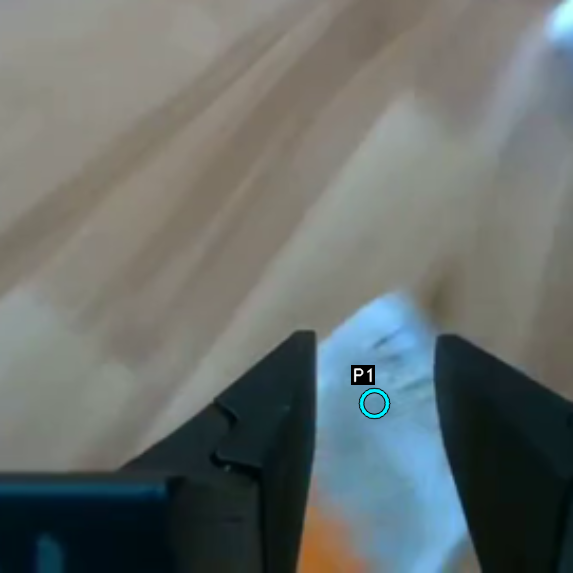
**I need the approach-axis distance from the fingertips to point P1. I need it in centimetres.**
I'd say 3cm.

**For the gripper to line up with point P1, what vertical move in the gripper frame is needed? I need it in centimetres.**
About 3cm down.

